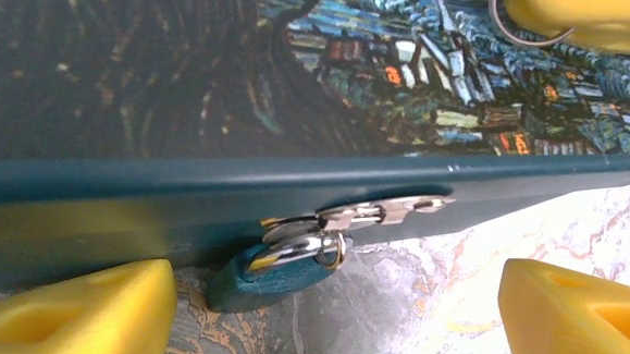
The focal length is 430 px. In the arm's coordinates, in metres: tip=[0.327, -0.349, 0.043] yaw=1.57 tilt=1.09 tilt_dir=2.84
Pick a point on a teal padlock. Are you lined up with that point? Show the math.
Teal padlock: pixel (266, 273)
Going straight down, the gripper lands at: (283, 298)
Offset right in the image ~ -0.017 m
Offset up in the image ~ -0.001 m
Image right, in the arm's axes = (cos(yaw), sin(yaw)) = (cos(1.57), sin(1.57)) = (0.001, 1.000)
Image up, in the arm's axes = (-sin(yaw), cos(yaw)) = (-1.000, 0.001)
Move = offset right * image right + offset up * image up = -0.017 * (0.001, 1.000) + (-0.001) * (-1.000, 0.001) = (0.001, -0.017) m
New position = tip + move = (0.327, -0.349) + (0.001, -0.017) = (0.328, -0.366) m
Length of the move = sqrt(0.001**2 + (-0.017)**2) = 0.017 m
Lined up (within 0.02 m)? 0.017 < 0.02, so yes
